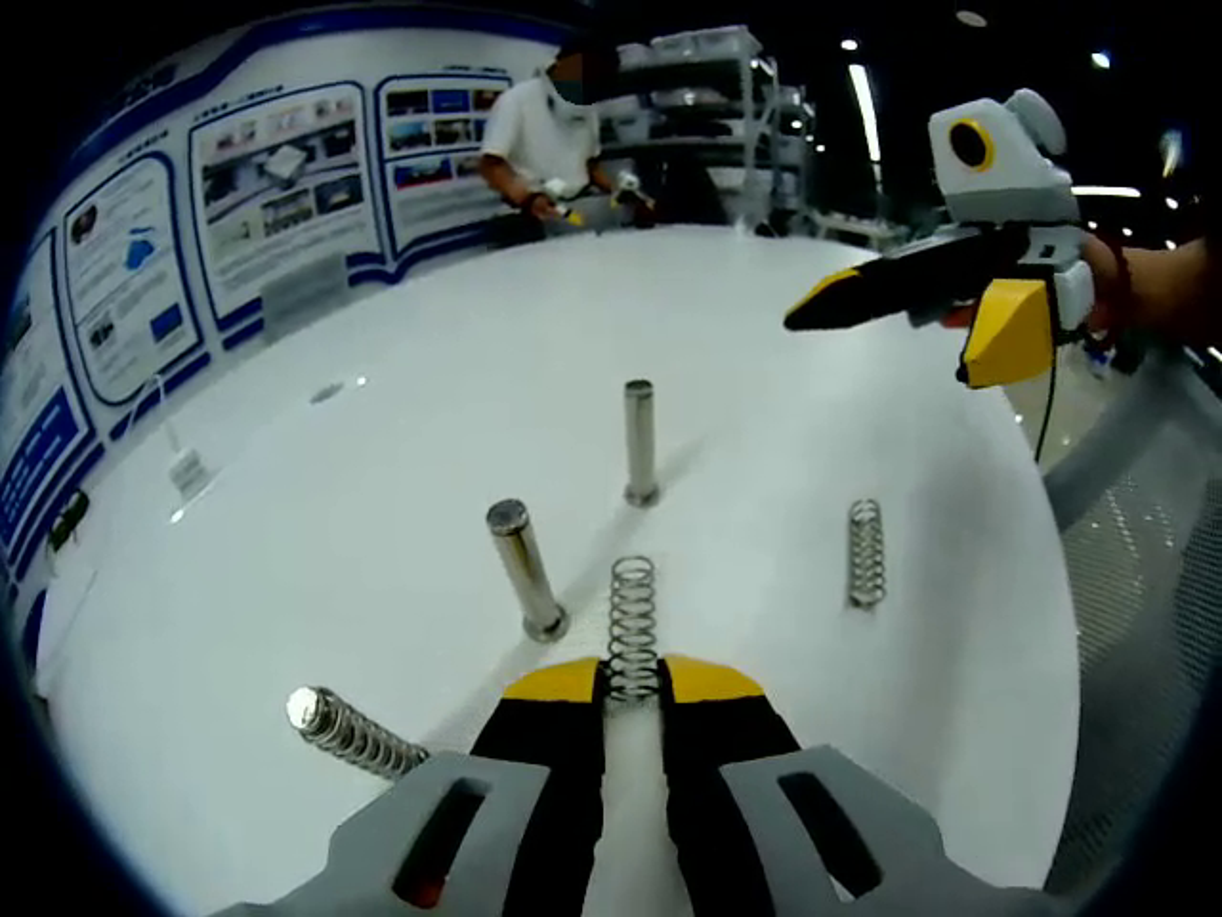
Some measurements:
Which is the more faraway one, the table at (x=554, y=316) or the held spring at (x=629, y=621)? table
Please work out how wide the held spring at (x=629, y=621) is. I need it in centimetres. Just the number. 1.7
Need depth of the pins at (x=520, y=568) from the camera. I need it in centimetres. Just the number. 11.2
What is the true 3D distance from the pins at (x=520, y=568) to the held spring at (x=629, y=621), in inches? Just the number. 2.0
